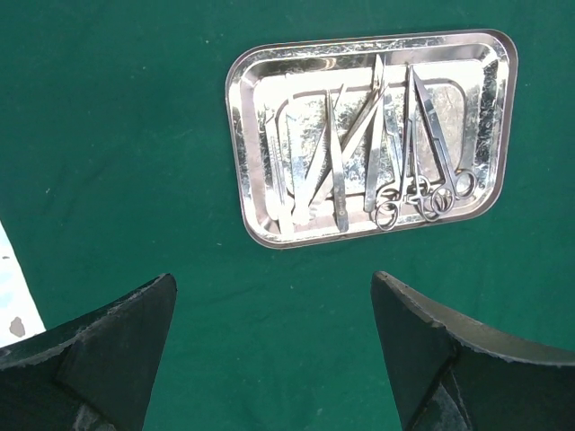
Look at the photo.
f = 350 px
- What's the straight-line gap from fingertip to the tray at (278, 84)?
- ~0.181 metres.
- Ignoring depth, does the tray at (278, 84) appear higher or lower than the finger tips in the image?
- Higher.
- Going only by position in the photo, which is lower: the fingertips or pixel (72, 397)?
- Pixel (72, 397).
